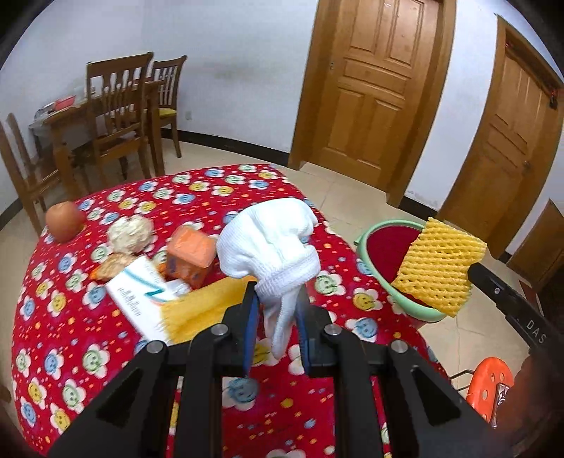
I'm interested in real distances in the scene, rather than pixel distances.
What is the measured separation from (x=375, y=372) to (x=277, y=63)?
5.846 feet

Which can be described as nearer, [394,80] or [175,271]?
[175,271]

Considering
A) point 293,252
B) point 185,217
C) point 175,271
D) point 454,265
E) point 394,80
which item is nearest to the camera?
point 293,252

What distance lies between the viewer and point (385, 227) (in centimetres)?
43.6

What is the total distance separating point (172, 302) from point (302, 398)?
0.146m

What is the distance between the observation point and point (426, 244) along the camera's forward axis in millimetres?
173

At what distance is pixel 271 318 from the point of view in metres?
0.108

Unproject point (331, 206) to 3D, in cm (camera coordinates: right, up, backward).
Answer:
(35.1, 17.7, -143.3)

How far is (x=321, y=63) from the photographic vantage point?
1.213m

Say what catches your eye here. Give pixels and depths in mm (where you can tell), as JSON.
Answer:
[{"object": "worktop", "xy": [71, 335]}, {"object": "white glove", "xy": [271, 243], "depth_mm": 106}]

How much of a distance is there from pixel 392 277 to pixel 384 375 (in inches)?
21.03

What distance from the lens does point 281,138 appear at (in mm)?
1649

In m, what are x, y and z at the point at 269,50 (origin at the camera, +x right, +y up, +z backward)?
(-0.079, 1.375, -1.211)

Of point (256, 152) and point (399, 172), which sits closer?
point (399, 172)

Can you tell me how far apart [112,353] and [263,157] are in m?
1.828

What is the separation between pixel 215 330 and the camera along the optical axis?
0.075 m

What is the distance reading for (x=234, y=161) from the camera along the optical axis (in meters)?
1.743

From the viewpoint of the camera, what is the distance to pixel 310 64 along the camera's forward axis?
3.870 feet
